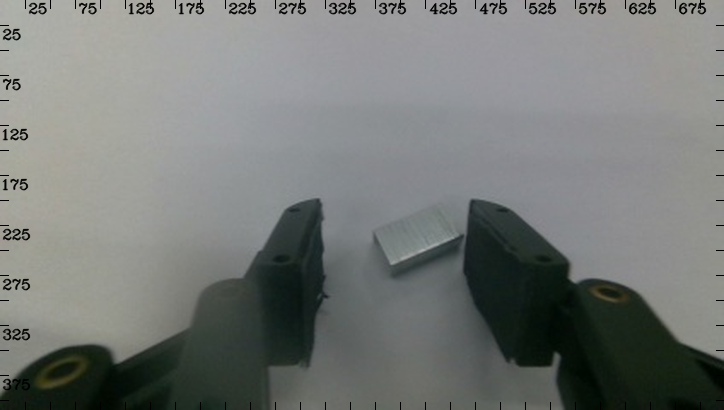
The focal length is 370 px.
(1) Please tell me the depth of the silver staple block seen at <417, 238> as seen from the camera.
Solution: 10.7 centimetres
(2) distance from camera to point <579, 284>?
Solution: 6.6 centimetres
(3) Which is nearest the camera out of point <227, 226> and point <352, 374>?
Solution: Point <352, 374>
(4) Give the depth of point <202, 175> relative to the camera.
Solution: 13.0 centimetres
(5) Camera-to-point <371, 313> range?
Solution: 10.3 centimetres
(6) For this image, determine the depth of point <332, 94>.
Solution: 14.9 centimetres
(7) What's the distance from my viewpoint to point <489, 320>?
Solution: 8.1 centimetres
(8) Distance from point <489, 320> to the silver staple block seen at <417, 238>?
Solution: 3.3 centimetres
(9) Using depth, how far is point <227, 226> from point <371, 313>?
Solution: 5.3 centimetres
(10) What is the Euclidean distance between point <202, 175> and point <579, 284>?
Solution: 11.7 centimetres
